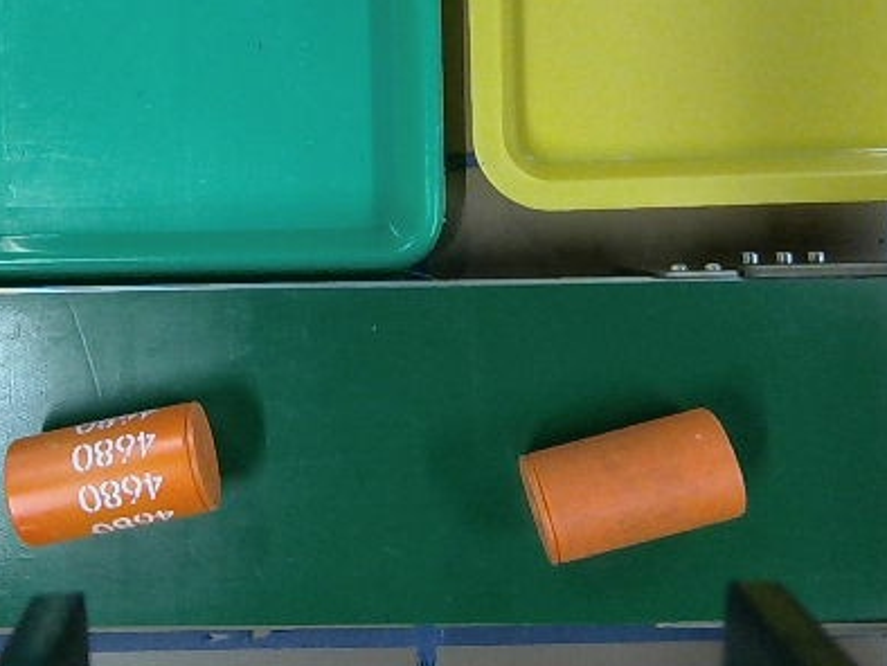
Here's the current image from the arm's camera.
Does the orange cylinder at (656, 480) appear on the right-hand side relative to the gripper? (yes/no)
Yes
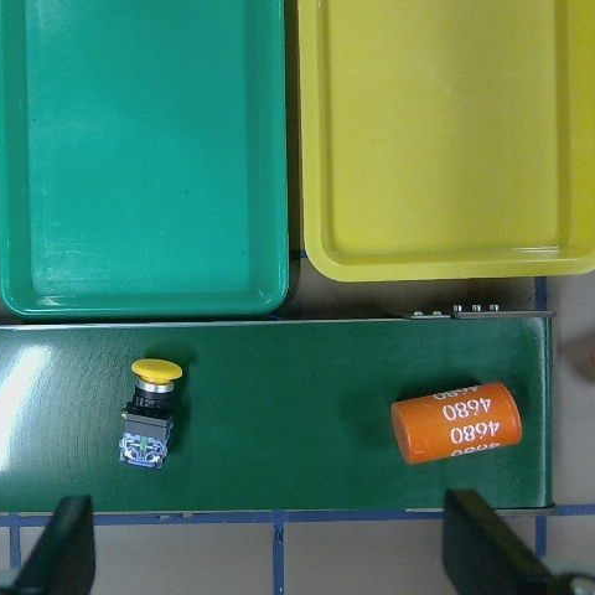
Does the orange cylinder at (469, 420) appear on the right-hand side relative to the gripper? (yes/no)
Yes
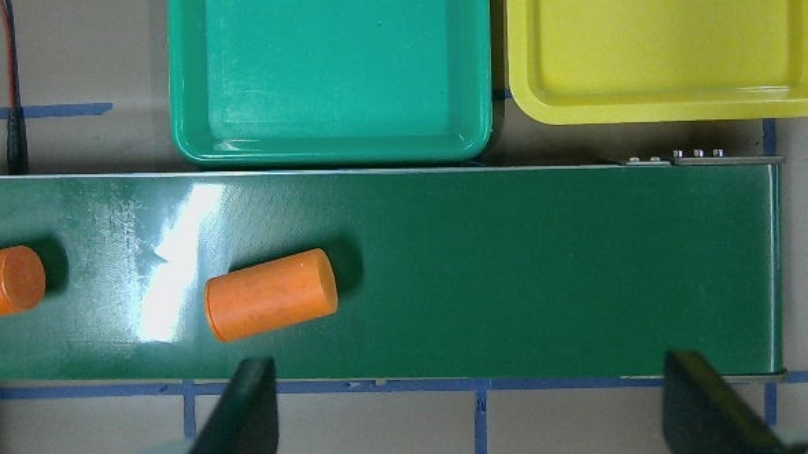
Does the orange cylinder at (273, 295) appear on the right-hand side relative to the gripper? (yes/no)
No
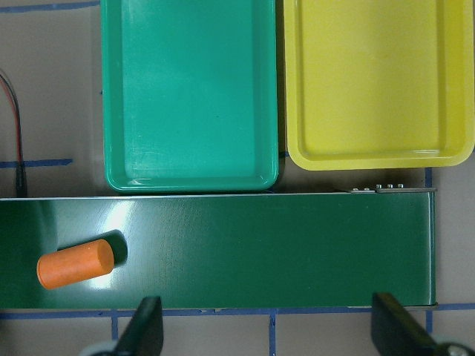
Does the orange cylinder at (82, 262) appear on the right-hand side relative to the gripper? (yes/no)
No
